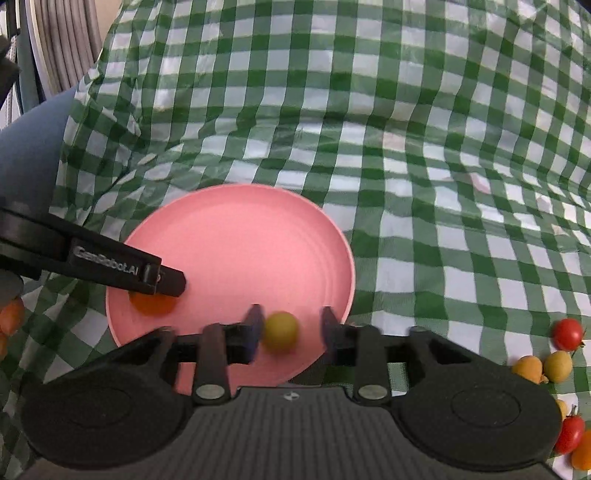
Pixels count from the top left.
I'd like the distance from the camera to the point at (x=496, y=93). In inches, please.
10.7 in

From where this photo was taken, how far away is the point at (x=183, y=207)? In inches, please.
9.9 in

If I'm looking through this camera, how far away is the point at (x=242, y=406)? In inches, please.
2.1 in

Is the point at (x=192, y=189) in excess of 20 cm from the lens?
yep

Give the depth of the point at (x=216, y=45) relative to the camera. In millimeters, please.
335 mm

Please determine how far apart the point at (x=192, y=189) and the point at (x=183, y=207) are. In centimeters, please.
6.4 cm

